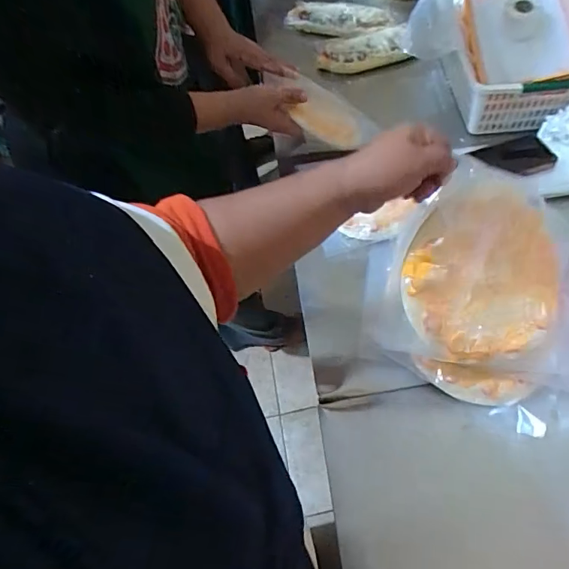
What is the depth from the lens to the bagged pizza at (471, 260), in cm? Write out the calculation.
Opposite edges: (473, 160), (473, 362)
Physical size across the view ≈ 22.4 cm
Apparent size = 362 − 160 = 202 px
Focal length ≈ 440 px
Distance = focal length × physical size ÷ apparent size = 440 × 22.4 ÷ 202 = 48.8 cm
